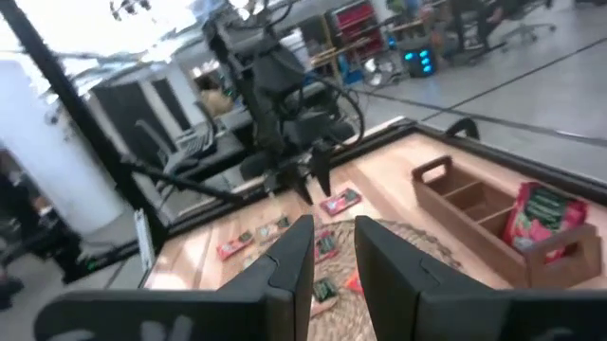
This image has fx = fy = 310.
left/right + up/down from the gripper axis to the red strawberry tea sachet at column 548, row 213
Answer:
right by 242 millimeters, down by 96 millimeters
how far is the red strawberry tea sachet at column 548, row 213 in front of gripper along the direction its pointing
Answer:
about 186 millimeters
